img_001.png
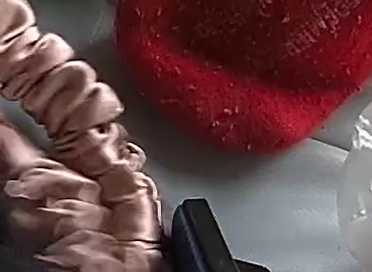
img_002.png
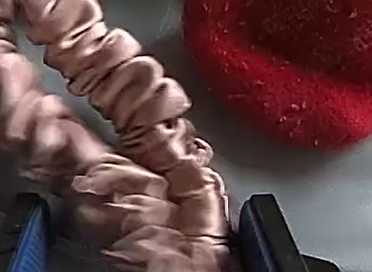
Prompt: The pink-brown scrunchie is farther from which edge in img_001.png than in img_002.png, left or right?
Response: right

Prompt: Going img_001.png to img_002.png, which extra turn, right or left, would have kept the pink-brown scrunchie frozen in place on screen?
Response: right

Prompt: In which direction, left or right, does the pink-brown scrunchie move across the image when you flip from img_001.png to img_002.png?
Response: right

